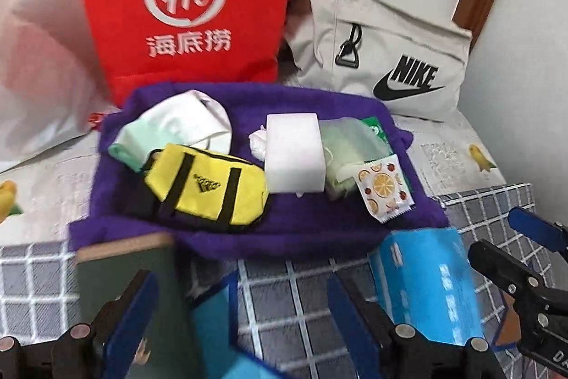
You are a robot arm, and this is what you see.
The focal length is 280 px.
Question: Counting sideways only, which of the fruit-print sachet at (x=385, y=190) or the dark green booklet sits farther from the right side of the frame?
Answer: the dark green booklet

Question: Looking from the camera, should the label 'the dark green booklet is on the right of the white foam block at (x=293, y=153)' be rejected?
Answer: yes

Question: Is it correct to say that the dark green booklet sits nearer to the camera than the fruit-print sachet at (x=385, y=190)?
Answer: yes

